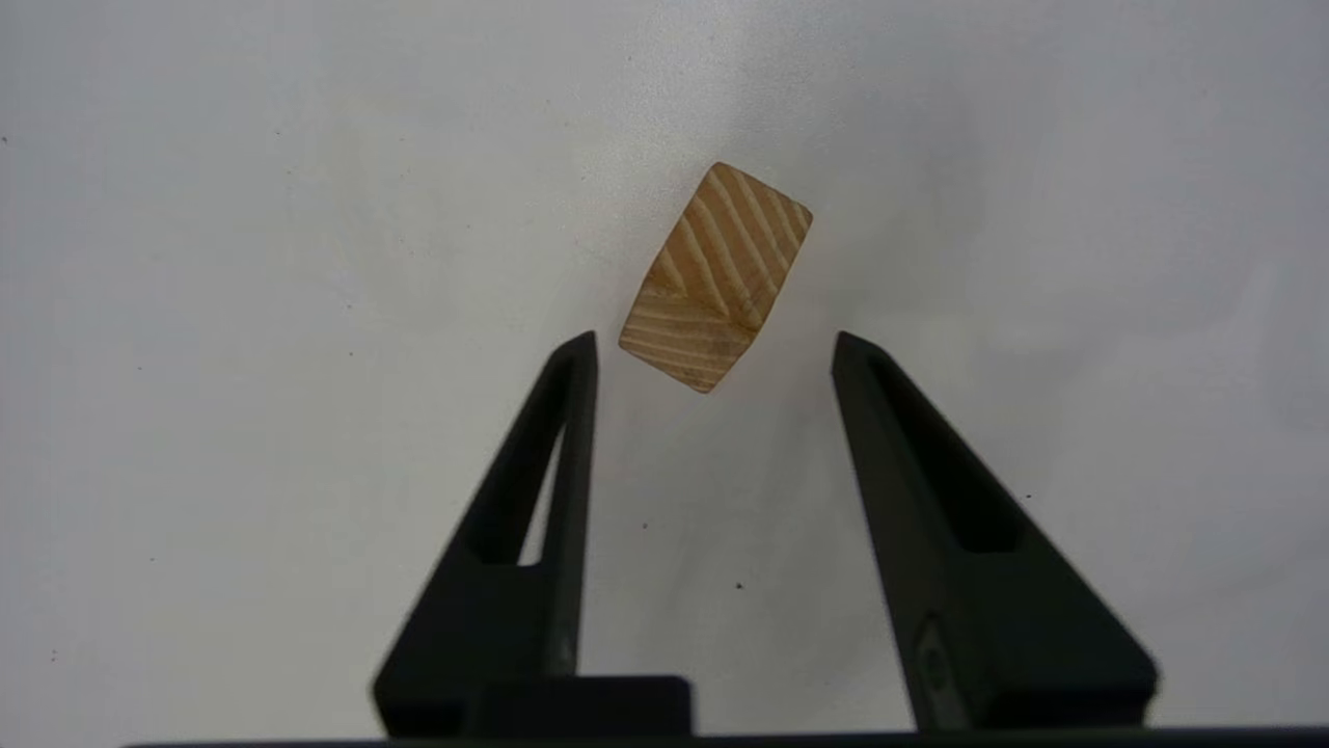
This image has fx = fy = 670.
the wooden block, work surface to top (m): 0.024
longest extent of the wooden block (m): 0.047
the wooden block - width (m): 0.024
